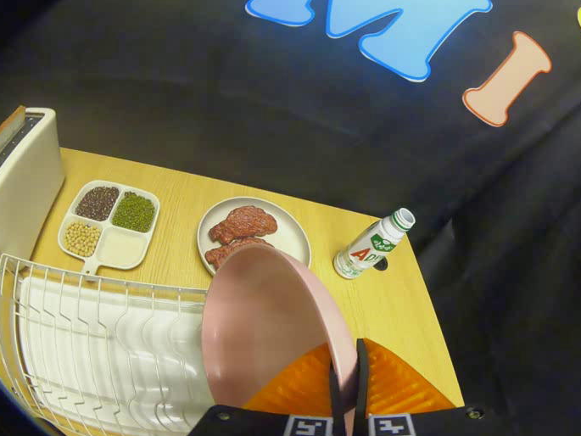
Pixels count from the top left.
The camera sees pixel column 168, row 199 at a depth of 49 cm.
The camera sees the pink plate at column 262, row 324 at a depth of 21 cm.
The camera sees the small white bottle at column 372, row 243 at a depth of 44 cm.
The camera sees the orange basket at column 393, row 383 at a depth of 8 cm.
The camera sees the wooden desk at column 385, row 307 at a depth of 51 cm.
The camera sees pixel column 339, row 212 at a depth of 67 cm.
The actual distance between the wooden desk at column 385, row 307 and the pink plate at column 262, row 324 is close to 38 cm.
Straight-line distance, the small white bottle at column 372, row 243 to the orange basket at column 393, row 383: 37 cm.
